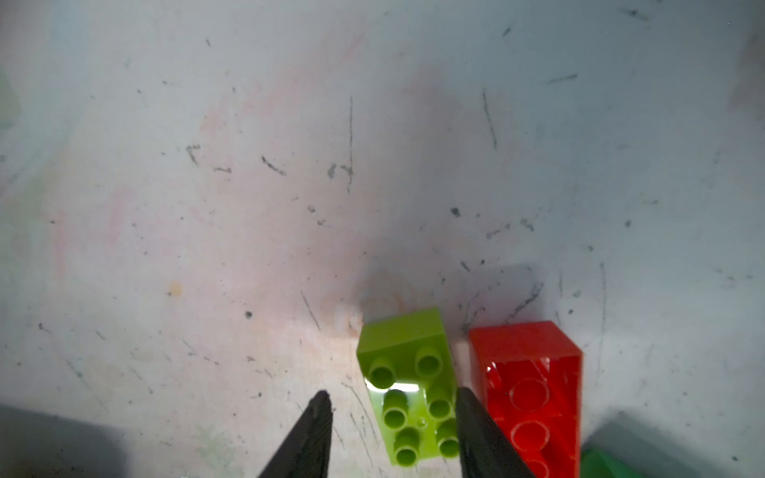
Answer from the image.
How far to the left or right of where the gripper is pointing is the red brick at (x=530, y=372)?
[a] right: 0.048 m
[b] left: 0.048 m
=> a
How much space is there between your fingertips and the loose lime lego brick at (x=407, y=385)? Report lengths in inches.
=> 0.3 in
